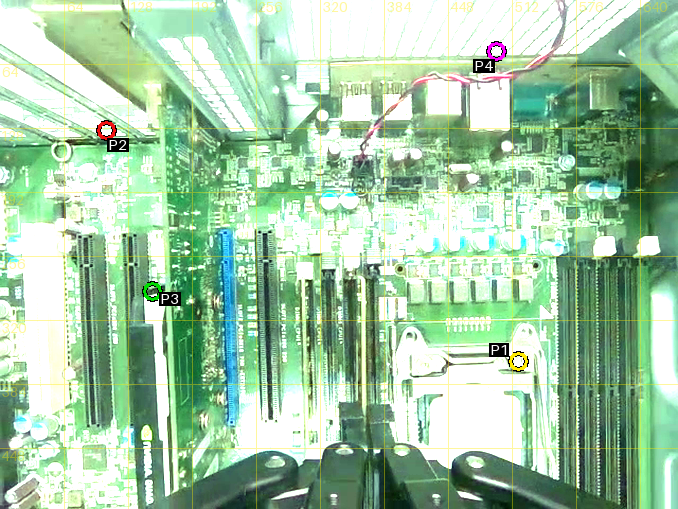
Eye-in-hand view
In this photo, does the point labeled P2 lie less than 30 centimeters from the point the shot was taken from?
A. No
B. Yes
B.
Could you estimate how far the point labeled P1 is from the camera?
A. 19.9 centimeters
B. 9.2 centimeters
A.
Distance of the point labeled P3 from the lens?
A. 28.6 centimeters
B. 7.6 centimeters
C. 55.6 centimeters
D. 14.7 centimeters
D.
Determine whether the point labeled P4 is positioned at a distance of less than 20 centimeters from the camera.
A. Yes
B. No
A.
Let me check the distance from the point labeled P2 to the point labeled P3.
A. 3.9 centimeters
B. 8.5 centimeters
B.
